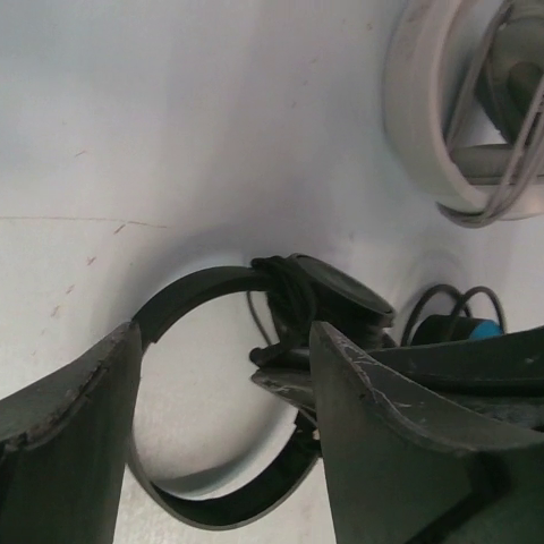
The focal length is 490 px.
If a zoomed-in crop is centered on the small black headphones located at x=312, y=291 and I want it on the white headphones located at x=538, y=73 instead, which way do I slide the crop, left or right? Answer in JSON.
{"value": "right"}
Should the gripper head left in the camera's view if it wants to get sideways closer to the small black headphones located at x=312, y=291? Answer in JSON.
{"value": "no"}
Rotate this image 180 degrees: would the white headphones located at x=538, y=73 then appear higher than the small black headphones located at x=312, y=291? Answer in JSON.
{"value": "no"}
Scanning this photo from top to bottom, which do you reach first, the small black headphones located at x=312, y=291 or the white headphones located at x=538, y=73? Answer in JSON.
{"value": "the white headphones"}
